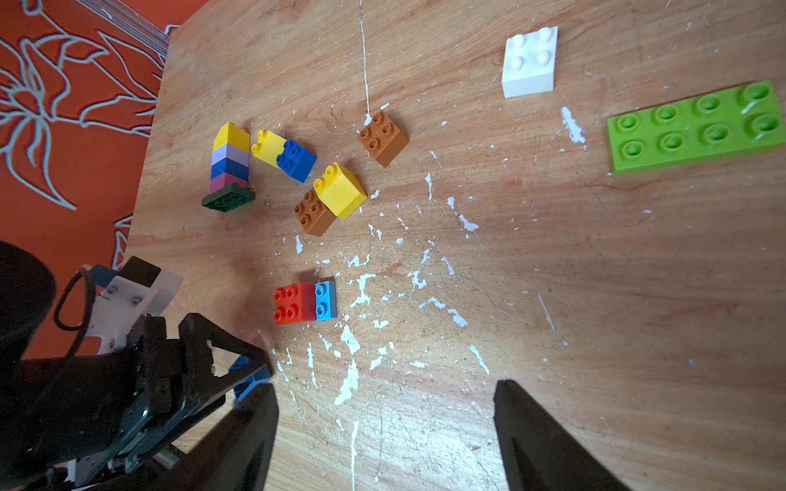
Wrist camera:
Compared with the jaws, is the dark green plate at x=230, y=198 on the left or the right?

left

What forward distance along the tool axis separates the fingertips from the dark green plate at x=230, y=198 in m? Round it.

0.27

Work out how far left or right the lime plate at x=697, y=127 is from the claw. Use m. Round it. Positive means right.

+0.16

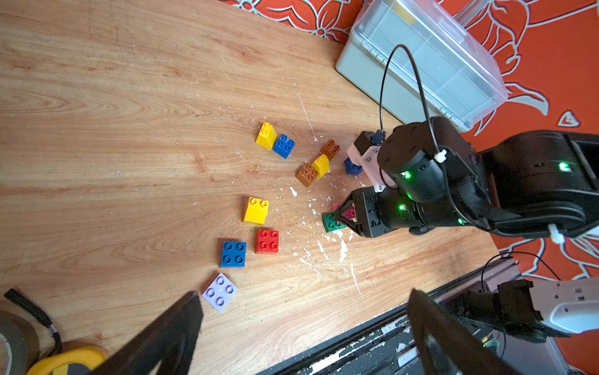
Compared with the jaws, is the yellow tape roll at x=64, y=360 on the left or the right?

left

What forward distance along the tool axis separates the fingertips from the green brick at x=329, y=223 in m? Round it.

0.25

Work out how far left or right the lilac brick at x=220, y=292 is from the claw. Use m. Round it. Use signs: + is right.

-0.11

